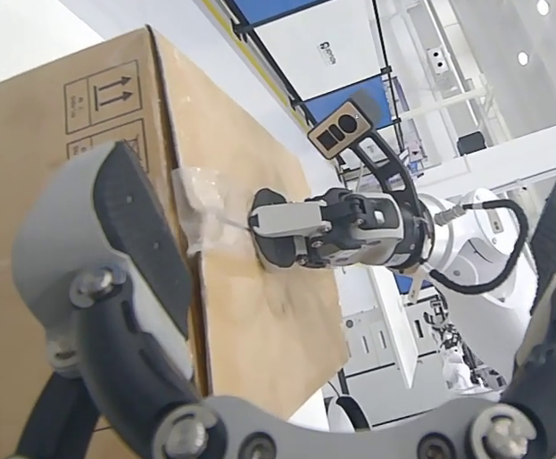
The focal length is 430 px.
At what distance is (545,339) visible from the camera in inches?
2.94

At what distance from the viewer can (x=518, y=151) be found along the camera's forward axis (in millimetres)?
4876

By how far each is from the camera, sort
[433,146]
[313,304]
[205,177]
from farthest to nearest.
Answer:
[433,146], [313,304], [205,177]

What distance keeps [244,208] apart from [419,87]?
267.53 inches

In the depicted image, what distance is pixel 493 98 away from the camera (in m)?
6.343

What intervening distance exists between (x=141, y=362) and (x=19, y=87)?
0.272m

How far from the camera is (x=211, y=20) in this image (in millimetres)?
2818

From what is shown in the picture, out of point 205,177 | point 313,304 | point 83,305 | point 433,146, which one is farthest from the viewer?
point 433,146

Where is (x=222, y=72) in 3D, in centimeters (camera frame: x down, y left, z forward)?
(-105.5, 38.0, 283.4)

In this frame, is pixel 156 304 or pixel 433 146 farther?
pixel 433 146

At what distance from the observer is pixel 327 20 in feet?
11.010

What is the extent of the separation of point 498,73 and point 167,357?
747.1cm

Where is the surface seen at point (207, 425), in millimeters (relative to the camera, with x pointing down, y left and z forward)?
(27, 10, 67)

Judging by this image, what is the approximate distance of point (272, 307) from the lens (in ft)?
1.003

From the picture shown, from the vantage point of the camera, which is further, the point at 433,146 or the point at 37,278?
the point at 433,146

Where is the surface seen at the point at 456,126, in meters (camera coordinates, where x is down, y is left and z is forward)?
(-1.671, -2.938, 6.571)

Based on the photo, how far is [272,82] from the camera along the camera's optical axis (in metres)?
3.975

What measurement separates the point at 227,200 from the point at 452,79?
7.241 metres

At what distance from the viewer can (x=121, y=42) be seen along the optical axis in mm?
259

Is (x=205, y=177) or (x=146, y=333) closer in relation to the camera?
(x=146, y=333)

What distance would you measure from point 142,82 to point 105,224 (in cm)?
18.3

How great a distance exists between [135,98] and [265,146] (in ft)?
0.563

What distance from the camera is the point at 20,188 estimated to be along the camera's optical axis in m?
0.263
